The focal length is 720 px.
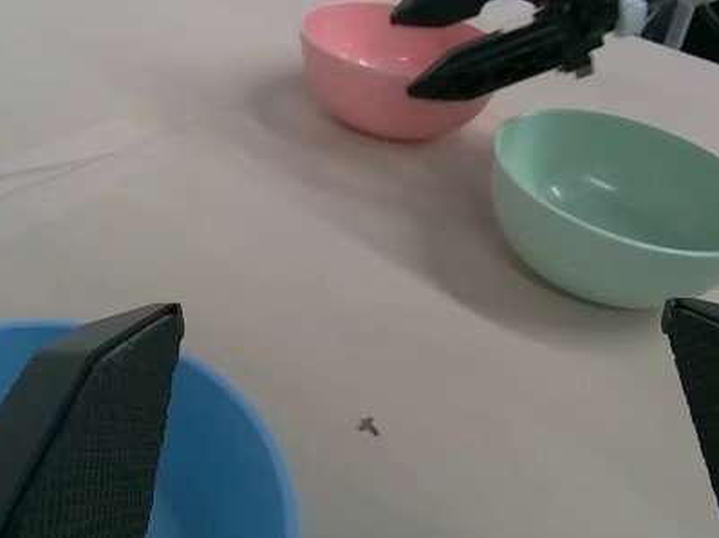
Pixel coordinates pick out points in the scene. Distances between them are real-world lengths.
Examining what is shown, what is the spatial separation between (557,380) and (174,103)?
0.29 meters

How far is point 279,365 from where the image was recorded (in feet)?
0.87

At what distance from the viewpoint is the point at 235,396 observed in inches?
7.61

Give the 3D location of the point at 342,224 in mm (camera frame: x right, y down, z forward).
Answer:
(-8, -22, 349)

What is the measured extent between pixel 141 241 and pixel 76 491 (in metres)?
0.27

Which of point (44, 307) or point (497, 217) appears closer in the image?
point (44, 307)

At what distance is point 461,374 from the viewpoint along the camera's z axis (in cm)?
27.4

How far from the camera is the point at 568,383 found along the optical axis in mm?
276

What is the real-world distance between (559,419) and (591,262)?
76 millimetres

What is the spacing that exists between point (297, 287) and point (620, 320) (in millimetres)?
142

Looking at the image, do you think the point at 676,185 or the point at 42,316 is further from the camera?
the point at 676,185

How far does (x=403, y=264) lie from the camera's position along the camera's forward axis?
1.076ft

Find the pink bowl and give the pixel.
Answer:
(389, 69)

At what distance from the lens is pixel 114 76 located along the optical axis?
459 mm

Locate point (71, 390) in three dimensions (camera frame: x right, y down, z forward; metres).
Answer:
(-0.028, 0.012, 0.070)

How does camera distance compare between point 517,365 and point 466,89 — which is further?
point 466,89

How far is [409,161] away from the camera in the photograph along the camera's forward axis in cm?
40.8

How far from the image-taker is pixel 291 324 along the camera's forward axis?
0.28 meters
